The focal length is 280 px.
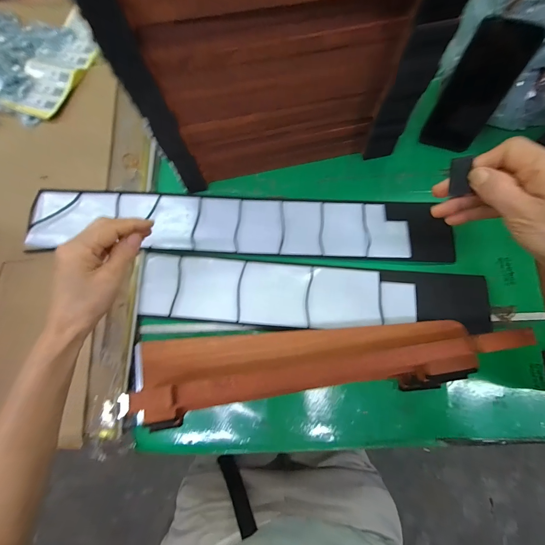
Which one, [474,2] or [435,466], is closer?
[474,2]

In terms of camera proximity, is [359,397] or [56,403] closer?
[56,403]

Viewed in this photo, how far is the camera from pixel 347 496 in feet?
1.413

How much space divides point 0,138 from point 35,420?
20.32 inches

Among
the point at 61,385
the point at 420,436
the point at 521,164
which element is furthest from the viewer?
the point at 420,436

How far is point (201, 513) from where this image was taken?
42.6 cm

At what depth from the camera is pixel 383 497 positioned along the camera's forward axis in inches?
17.41

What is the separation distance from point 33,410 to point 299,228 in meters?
0.362

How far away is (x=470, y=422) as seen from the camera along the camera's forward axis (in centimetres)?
35.8

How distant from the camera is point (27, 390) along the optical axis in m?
0.224

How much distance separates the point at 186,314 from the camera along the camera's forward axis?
1.326ft

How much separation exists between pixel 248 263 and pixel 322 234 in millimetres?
121

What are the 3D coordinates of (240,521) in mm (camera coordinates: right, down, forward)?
(-45, 347, 390)

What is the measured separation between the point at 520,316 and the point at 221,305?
1.375ft

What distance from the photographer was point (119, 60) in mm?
259

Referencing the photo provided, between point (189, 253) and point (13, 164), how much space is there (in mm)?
378

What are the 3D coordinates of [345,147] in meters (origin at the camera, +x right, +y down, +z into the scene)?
(0.121, -0.206, 0.461)

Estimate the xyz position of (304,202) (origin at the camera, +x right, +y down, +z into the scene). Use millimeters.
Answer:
(52, -112, 448)

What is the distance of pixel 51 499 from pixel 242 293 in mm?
1033

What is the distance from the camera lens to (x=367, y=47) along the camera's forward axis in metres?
0.306

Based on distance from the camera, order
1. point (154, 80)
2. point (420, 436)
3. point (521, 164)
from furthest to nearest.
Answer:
point (420, 436)
point (154, 80)
point (521, 164)

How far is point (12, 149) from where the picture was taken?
490 millimetres

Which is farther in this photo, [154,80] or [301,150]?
[301,150]
